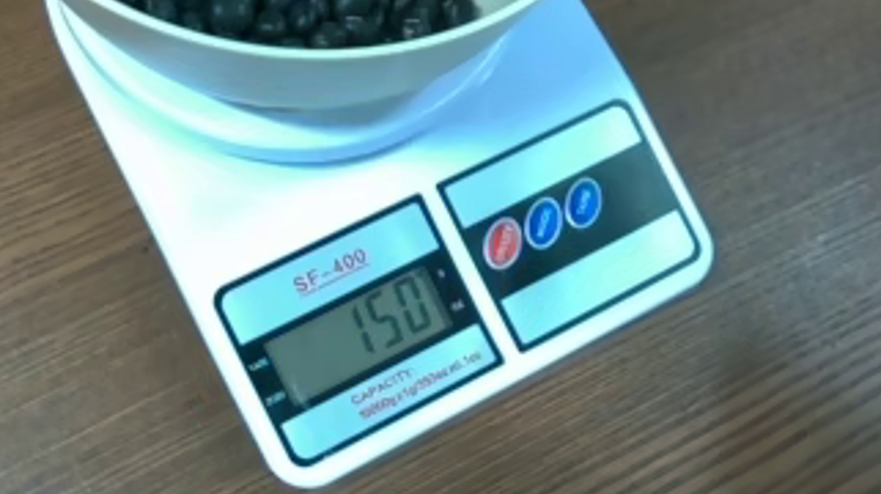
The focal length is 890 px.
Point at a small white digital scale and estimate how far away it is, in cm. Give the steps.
Position in the image: (402, 275)
Edges: (163, 250), (600, 31)
Span in the image = sqrt((600 - 163)**2 + (250 - 31)**2) = 489 px
Real span ~ 15.0 cm
Depth = focal length * real span / span in the image = 890 * 15.0 / 489 = 27.3 cm
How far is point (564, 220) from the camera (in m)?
0.267
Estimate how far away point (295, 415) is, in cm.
24.7
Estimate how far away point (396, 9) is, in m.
0.235
